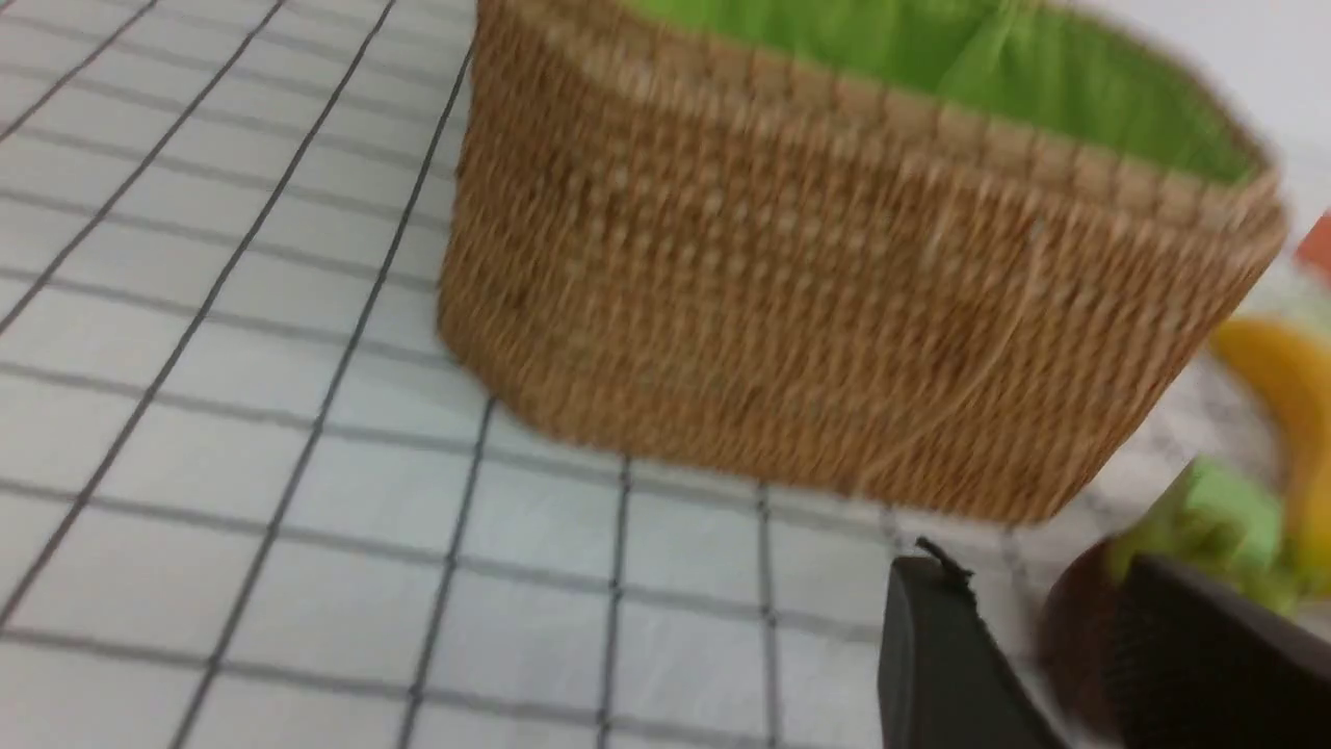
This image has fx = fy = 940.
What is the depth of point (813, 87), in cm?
24.3
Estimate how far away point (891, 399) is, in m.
0.30
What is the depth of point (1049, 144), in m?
0.25
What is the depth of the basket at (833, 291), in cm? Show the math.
True size ≈ 24.4 cm
Opposite edges: (457, 182), (1247, 292)
Apparent size = √((1247 − 457)² + (292 − 182)²) = 798 px
Depth = focal length × true size ÷ apparent size = 940 × 24.4 ÷ 798 = 28.7 cm
